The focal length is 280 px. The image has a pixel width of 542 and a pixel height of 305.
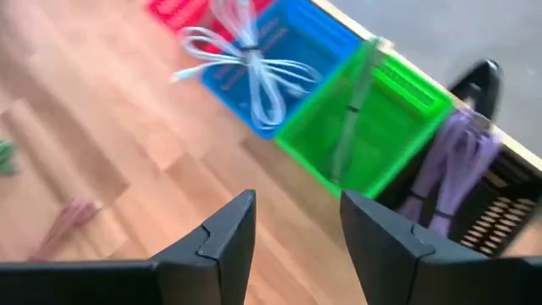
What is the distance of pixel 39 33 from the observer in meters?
0.421

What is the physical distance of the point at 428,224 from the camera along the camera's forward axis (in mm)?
255

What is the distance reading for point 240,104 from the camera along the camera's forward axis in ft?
1.132

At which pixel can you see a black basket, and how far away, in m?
(500, 203), 0.266 m

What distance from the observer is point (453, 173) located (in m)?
0.254

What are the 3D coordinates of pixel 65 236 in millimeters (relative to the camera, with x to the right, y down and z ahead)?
(-270, 106, 347)

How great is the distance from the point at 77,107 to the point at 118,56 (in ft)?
0.306

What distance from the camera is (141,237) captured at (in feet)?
1.104

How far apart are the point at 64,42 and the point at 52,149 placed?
6.57 inches

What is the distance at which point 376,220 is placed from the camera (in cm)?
7.7

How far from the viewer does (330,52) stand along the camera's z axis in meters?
0.343

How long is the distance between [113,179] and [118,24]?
236mm

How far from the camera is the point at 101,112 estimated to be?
380 millimetres

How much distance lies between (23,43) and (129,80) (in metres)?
0.198

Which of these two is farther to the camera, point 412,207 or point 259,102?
point 259,102

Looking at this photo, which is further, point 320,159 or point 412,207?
point 320,159

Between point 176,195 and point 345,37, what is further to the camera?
point 176,195

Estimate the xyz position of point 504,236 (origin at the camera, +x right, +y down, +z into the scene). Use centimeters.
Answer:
(20.8, 7.6, 24.8)

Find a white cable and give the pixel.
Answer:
(246,63)

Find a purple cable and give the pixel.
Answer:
(454,161)

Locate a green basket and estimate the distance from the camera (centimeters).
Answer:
(372,127), 33.1 centimeters
